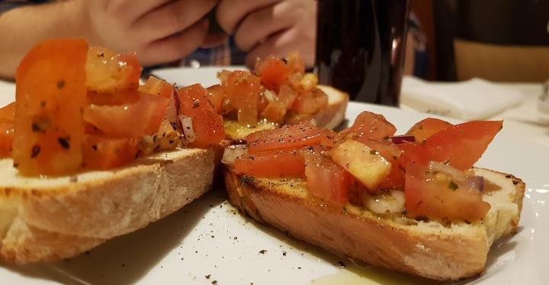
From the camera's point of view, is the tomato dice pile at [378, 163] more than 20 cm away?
yes
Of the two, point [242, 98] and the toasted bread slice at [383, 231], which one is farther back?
point [242, 98]
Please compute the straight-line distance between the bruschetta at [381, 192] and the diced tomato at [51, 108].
approximately 11.4 cm
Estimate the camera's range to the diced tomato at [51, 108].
approximately 24.7 cm
